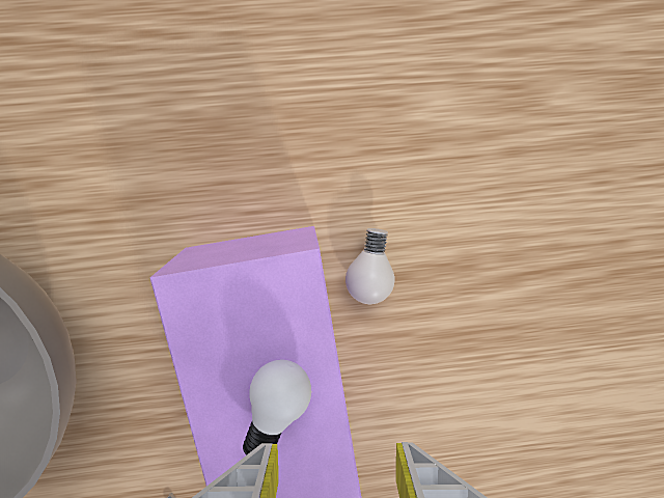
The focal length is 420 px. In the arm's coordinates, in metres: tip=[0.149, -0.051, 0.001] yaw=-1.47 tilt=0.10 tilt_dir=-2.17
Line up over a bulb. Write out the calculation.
Bulb: at (276, 402)
Where the gripper would land: (322, 346)
Gap right in the picture: about -0.019 m
Gap up in the picture: about -0.010 m
Picture right, in the arm's axes = (cos(yaw), sin(yaw)) = (cos(-1.47), sin(-1.47)) = (0.101, -0.995)
Picture up, in the arm's axes = (-sin(yaw), cos(yaw)) = (0.995, 0.101)
Move = gap right * picture right + gap up * picture up = -0.019 * (0.101, -0.995) + (-0.010) * (0.995, 0.101) = (-0.012, 0.018) m
New position = tip + move = (0.149, -0.051) + (-0.012, 0.018) = (0.137, -0.033) m
Length of the move = sqrt((-0.012)^2 + 0.018^2) = 0.022 m
Lined up already (within 0.02 m)? 0.022 >= 0.02, so no
